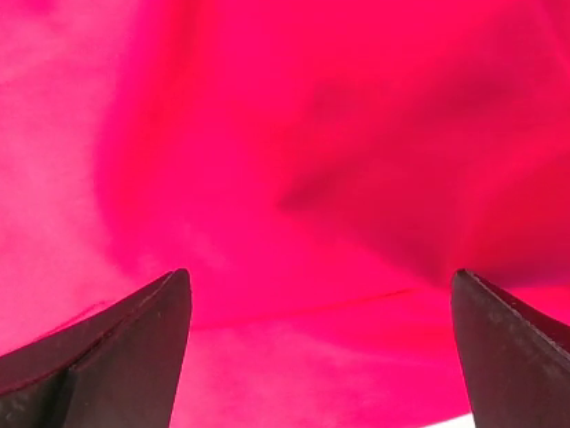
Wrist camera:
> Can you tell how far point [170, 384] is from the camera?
13.1 centimetres, roughly.
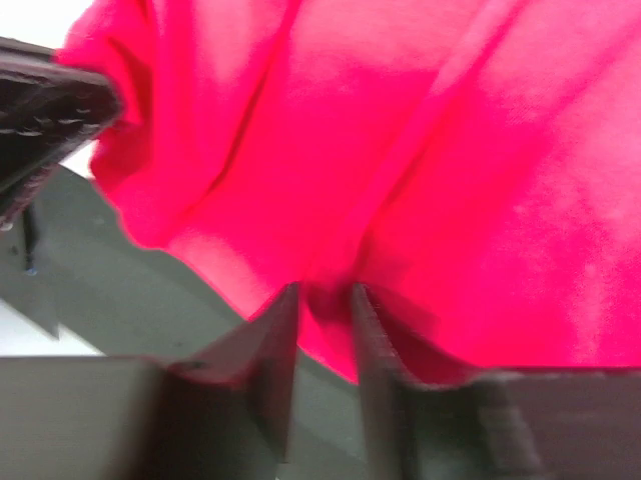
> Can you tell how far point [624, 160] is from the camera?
10.3 centimetres, roughly.
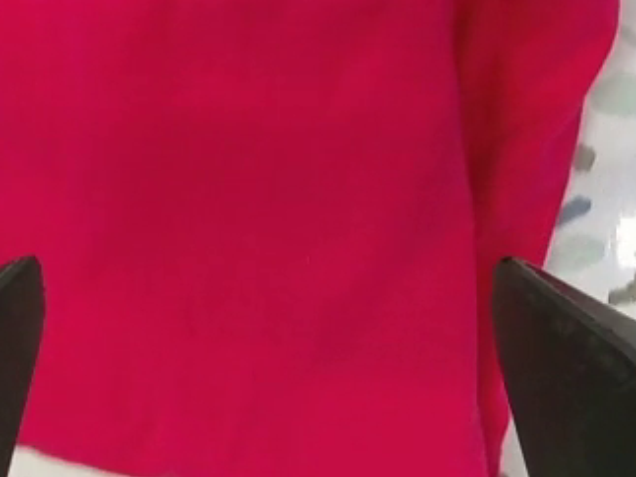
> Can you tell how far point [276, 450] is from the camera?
29.7 centimetres, roughly.
